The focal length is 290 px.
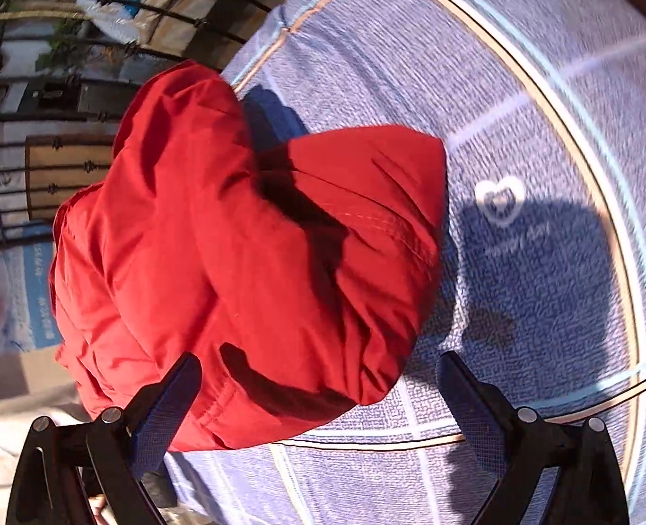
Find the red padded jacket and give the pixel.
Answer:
[247, 257]

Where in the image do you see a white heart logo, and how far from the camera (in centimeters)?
[500,200], 14.3 centimeters

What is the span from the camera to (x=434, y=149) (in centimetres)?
15.7

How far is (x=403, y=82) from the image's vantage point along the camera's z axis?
0.552ft

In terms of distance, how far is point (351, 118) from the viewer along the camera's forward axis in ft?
0.642

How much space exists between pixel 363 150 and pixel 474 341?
0.134 meters

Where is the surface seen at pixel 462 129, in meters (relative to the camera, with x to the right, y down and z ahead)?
(0.087, -0.083, 0.151)

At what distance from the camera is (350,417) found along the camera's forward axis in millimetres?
209

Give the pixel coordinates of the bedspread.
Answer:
(531, 82)

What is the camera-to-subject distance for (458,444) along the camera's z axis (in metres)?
0.153

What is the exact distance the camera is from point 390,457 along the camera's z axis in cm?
18.5

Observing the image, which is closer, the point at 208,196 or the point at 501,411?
the point at 501,411

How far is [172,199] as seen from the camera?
0.164 m

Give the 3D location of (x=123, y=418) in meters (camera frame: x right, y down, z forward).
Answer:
(-0.058, 0.045, 0.060)

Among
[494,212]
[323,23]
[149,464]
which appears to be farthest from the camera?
[323,23]

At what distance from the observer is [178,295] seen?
158 millimetres

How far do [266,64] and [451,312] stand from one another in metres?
0.283

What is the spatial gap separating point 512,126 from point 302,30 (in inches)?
8.14

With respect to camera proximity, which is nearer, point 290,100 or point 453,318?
point 453,318

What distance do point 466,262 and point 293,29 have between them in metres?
0.263
